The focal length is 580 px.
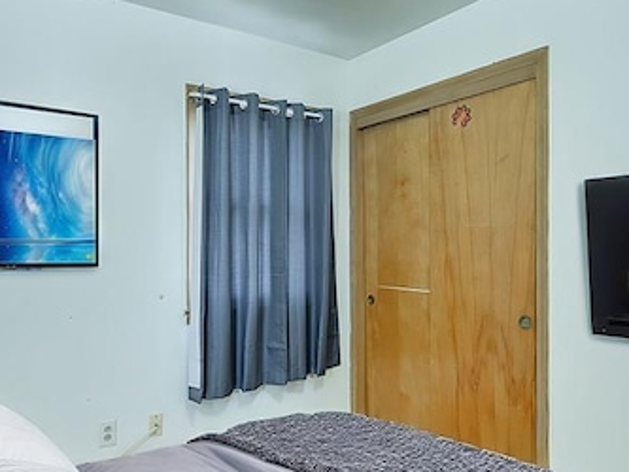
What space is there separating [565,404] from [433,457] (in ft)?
4.04

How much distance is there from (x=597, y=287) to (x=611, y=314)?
12 cm

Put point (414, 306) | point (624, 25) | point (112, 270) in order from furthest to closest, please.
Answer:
point (414, 306) > point (112, 270) > point (624, 25)

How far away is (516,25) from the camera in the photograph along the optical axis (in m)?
2.87

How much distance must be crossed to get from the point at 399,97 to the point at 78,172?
6.32ft

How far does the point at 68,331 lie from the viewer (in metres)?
2.82

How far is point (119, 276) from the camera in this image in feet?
9.80

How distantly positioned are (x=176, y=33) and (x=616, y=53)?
2.21m

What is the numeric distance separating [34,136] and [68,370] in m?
1.14

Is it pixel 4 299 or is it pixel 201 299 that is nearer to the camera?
pixel 4 299

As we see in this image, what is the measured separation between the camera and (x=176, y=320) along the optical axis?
3185 mm

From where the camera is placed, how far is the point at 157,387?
123 inches

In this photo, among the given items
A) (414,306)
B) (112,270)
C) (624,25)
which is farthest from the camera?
(414,306)

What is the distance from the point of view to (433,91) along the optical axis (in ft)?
11.0

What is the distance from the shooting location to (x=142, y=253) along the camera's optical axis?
3.07 metres

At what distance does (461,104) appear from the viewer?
3213 millimetres

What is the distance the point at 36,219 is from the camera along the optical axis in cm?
271

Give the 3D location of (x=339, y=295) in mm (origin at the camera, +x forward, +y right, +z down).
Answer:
(3927, 160, 400)

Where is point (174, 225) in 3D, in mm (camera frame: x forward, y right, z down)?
(3181, -778, -59)

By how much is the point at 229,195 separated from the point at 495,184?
146 centimetres

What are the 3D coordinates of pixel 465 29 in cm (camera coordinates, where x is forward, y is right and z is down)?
(313, 81, -112)

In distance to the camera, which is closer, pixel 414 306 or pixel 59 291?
pixel 59 291
